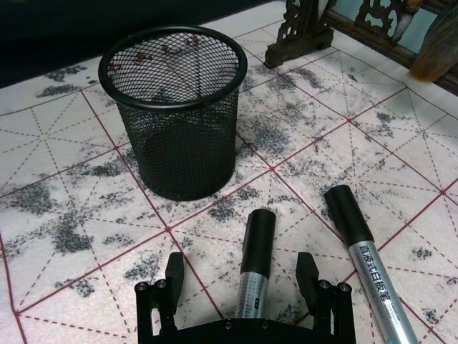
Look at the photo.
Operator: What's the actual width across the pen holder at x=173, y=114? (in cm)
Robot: 8 centimetres
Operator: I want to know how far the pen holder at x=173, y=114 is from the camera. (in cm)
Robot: 15 centimetres
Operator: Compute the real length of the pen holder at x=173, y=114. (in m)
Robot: 0.13 metres
